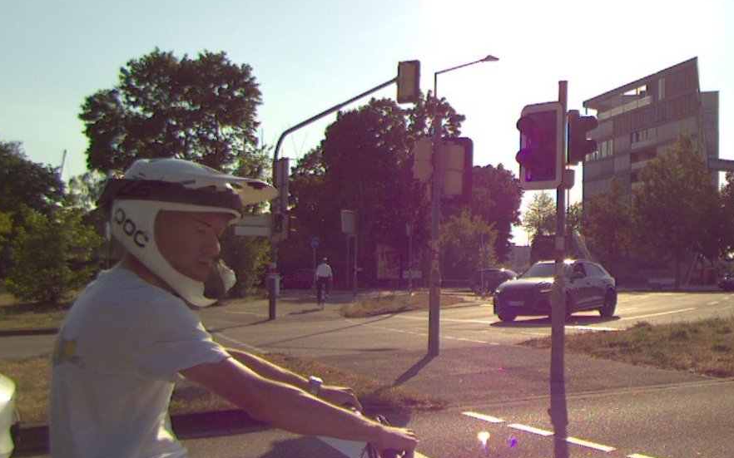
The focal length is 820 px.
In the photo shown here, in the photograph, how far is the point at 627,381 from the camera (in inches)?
351

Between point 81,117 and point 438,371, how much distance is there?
72.7 m

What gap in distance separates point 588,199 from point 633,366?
2197 inches

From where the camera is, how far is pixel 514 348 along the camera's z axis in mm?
11977

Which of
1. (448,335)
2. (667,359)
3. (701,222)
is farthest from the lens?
(701,222)

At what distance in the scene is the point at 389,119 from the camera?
225ft

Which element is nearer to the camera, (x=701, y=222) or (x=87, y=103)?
(x=701, y=222)

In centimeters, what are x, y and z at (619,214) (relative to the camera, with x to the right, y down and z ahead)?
(2002, -117, 6288)

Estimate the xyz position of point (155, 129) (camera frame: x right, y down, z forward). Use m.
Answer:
(-16.80, -7.79, 71.47)

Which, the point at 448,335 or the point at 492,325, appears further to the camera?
the point at 492,325

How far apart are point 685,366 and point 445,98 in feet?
197

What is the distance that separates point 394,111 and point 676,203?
24673 millimetres

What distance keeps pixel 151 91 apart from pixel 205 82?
170 inches

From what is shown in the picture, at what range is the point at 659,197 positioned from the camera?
66755 millimetres

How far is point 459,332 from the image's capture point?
15177 millimetres

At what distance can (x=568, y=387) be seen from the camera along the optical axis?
8.63 m

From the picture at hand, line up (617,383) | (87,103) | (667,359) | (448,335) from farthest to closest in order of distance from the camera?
(87,103) → (448,335) → (667,359) → (617,383)

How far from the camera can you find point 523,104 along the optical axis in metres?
9.68

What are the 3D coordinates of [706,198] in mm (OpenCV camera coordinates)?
(29095, -2604, 66765)

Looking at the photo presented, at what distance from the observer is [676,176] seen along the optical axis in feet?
222

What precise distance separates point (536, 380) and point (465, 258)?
220 feet

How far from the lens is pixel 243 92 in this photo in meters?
75.0
